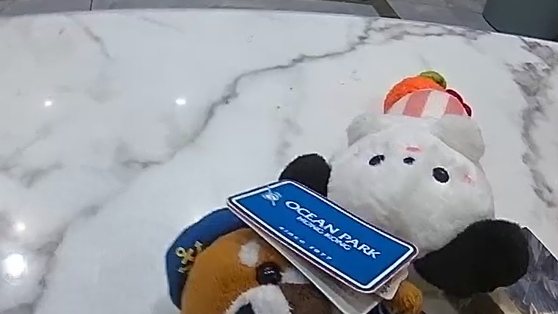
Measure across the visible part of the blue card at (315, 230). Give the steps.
Physical size ≈ 6.1 cm
Edge pixels: (244, 192), (395, 274)
Apparent size = √((395 − 244)² + (274 − 192)²) = 172 px
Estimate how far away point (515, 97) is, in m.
0.396
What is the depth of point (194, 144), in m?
0.299
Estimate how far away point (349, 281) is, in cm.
16.5
